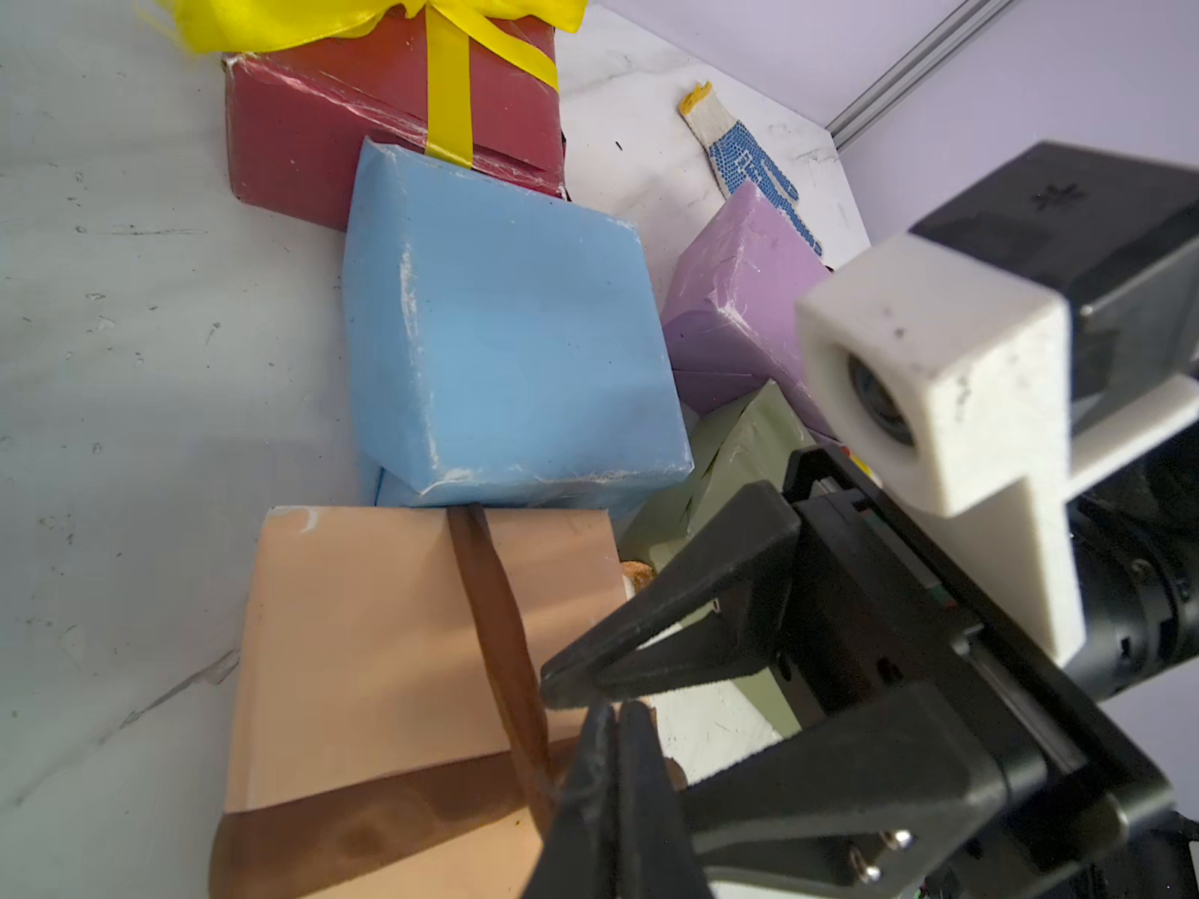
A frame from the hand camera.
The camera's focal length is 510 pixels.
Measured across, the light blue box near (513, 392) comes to 14.0 cm.
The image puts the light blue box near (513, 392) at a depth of 19.5 cm.
